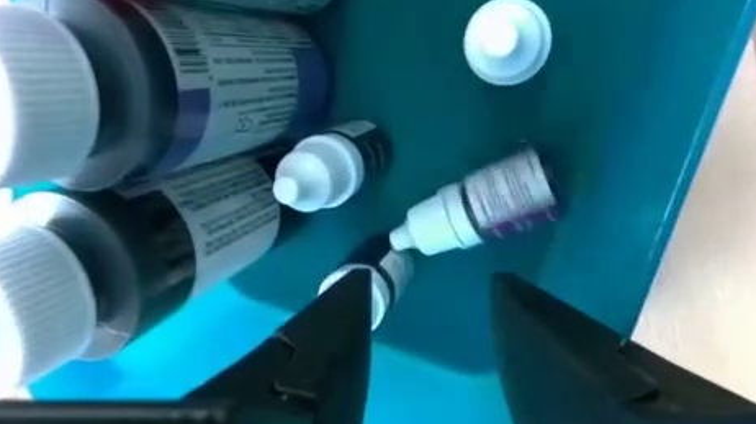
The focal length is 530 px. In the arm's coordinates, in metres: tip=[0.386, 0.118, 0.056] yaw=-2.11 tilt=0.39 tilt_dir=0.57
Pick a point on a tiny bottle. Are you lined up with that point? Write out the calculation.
Tiny bottle: pixel (475, 208)
Spot straight below the gripper: (483, 246)
Gap right in the image ≈ 0.000 m
Gap up in the image ≈ 0.013 m
Image right, in the arm's axes = (cos(yaw), sin(yaw)) = (cos(-2.11), sin(-2.11)) = (-0.513, -0.858)
Image up, in the arm's axes = (-sin(yaw), cos(yaw)) = (0.858, -0.513)
Move = gap right · image right + gap up · image up = 0.000 · (-0.513, -0.858) + 0.013 · (0.858, -0.513) = (0.011, -0.007) m
Target = tip + move = (0.386, 0.118) + (0.011, -0.007) = (0.397, 0.111) m
Length of the move = √(0.011² + (-0.007)²) = 0.013 m
Lined up (within 0.02 m)? 0.013 < 0.02, so yes
